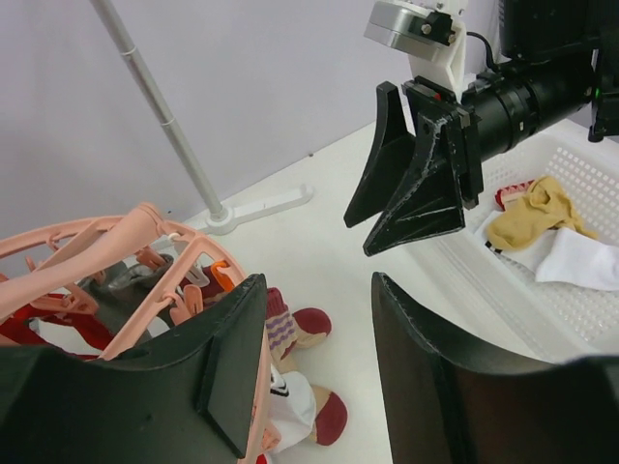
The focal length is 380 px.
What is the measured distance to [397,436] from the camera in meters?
0.096

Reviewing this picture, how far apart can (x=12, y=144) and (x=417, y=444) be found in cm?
65.6

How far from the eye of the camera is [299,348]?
1.873ft

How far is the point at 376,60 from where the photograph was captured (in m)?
0.787

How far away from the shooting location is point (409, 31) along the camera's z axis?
0.222 meters

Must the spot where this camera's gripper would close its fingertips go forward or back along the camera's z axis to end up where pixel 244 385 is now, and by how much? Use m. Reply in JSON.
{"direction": "back", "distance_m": 0.041}

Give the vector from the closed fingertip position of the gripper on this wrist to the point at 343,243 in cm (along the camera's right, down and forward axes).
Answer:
(5.2, 0.0, 53.3)

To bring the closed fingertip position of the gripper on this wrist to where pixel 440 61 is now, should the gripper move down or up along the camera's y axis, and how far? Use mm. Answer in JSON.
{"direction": "up", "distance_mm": 126}

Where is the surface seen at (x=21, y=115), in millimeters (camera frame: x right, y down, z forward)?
(-400, -160, 511)

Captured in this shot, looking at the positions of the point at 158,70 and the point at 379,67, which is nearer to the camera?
the point at 158,70

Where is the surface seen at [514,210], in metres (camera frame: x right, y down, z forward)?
(0.330, -0.037, 0.621)

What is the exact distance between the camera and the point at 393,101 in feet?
0.958

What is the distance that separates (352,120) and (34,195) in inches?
24.49

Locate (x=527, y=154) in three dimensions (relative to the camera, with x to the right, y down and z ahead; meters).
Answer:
(0.379, -0.139, 0.666)

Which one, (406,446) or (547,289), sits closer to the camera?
(406,446)

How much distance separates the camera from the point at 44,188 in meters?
0.588

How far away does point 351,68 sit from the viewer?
0.764m

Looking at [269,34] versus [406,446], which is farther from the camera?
[269,34]

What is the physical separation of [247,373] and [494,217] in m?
0.633

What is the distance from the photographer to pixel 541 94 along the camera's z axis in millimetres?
263

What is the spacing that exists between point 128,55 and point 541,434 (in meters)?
0.551

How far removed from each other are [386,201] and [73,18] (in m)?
0.463

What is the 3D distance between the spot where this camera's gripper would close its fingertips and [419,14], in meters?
0.172

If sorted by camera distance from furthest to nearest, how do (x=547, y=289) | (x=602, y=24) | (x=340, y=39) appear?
(x=340, y=39)
(x=547, y=289)
(x=602, y=24)

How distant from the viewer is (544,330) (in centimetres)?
49.6

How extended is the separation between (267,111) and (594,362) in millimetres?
740

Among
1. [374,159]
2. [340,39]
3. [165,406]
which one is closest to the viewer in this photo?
[165,406]
